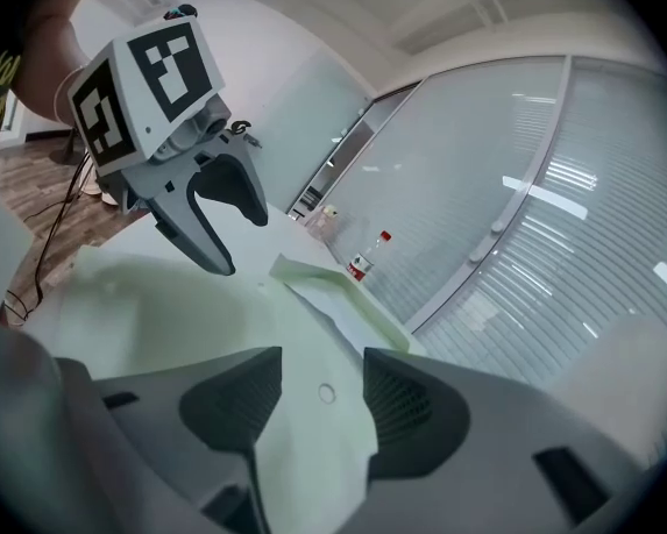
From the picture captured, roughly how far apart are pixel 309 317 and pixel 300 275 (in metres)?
0.098

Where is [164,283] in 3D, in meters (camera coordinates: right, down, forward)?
(-0.199, 0.020, 0.158)

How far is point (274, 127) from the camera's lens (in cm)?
145.3

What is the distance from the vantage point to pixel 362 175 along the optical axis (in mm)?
990

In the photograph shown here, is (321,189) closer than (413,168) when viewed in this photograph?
No

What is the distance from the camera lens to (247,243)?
0.363 meters

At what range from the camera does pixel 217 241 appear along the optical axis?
129mm

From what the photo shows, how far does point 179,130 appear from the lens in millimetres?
72

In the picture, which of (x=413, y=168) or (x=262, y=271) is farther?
(x=413, y=168)

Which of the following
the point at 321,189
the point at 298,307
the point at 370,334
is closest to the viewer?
the point at 298,307

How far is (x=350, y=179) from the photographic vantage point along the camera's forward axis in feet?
3.538

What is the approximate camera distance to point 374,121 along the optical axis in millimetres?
1669

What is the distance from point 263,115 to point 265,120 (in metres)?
0.054

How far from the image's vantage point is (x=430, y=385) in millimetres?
49

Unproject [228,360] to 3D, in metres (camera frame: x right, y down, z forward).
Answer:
(-0.048, 0.044, 0.069)

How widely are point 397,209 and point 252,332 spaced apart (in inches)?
26.36

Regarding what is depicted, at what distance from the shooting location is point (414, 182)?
2.153 feet

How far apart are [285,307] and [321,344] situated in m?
0.084

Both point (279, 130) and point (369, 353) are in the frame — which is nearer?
point (369, 353)

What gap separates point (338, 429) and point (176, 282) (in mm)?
264

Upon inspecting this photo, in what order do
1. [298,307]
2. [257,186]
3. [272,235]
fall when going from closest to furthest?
[257,186] → [298,307] → [272,235]

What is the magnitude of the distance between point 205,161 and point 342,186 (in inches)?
43.64

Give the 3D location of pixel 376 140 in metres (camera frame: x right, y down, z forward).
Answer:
(0.307, -0.865, 1.051)
